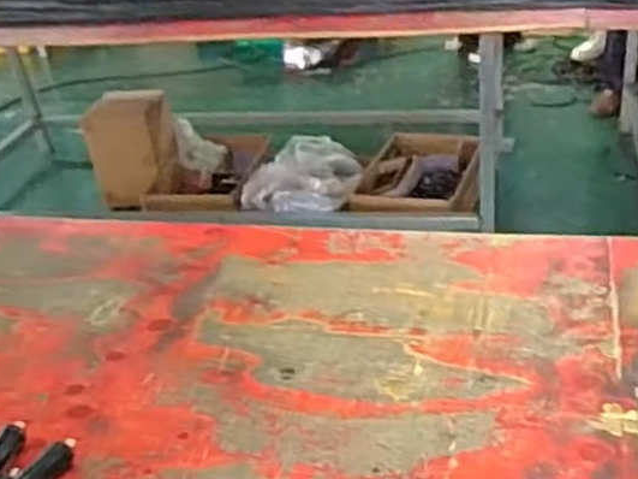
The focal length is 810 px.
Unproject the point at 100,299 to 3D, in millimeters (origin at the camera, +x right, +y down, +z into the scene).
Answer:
(-306, 88, 1187)

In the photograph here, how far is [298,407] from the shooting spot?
0.913m

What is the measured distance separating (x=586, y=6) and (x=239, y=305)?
1543 mm

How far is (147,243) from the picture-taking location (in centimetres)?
132.0

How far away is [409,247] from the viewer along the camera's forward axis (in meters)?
1.200

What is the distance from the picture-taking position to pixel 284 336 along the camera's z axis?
1.046 metres

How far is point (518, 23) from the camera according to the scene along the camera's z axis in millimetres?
2297

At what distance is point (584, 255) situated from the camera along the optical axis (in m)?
1.128

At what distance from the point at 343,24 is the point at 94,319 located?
1.508m

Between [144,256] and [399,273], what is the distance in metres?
0.404

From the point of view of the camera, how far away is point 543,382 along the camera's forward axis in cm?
89.0

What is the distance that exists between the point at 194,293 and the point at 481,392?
0.461m

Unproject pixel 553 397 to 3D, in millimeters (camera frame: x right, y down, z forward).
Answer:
(260, 174, 865)

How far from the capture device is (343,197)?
2930 mm

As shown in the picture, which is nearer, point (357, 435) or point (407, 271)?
point (357, 435)

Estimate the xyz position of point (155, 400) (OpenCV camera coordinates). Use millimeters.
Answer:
(-191, 191, 966)

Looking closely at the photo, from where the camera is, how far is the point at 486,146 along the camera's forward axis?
2.610 m

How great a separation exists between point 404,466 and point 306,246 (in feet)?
1.655

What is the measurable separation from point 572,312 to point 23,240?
87.5 cm
